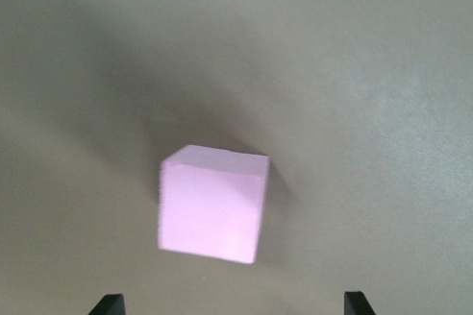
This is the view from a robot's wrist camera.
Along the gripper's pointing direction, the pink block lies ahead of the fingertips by 7.4 cm.
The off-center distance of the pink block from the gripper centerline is 1.8 cm to the left.
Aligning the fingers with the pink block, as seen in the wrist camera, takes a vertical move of 3.6 cm up.
